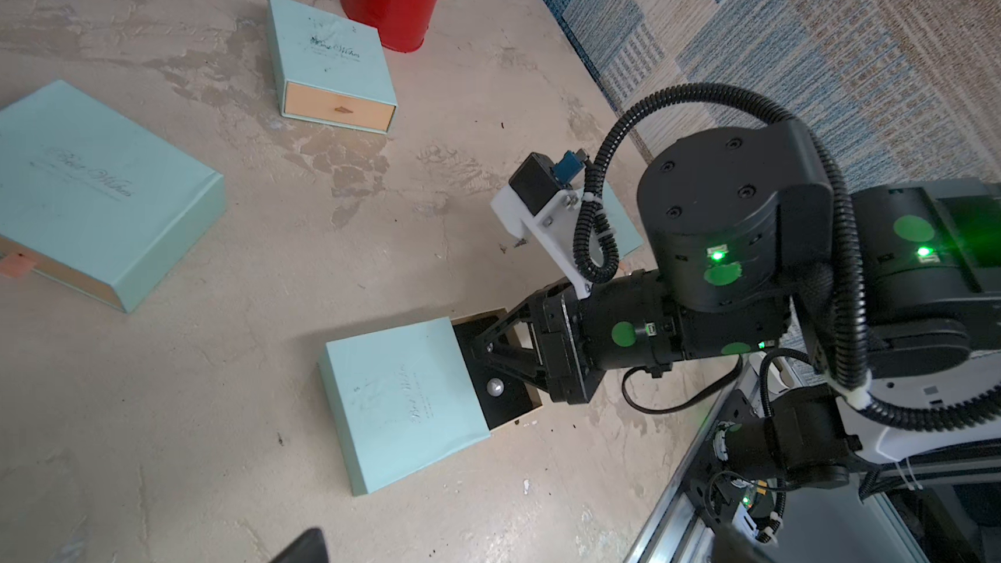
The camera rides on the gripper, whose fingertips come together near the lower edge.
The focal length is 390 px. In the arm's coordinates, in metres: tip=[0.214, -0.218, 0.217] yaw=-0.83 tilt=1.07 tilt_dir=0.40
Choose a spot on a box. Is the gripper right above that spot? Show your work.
Box: at (99, 200)
Going straight down, the gripper lands at: (355, 546)
Gap right in the image ~ -0.166 m
Gap up in the image ~ 0.149 m
Image right, in the arm's axes = (cos(yaw), sin(yaw)) = (cos(-0.83), sin(-0.83)) = (0.675, -0.738)
Image up, in the arm's axes = (-sin(yaw), cos(yaw)) = (0.738, 0.675)
Move = gap right * image right + gap up * image up = -0.166 * (0.675, -0.738) + 0.149 * (0.738, 0.675) = (-0.002, 0.223) m
Target = tip + move = (0.214, -0.218) + (-0.002, 0.223) = (0.212, 0.005) m
Distance to move = sqrt((-0.002)**2 + 0.223**2) = 0.223 m
Lined up (within 0.02 m)? 0.223 >= 0.02, so no
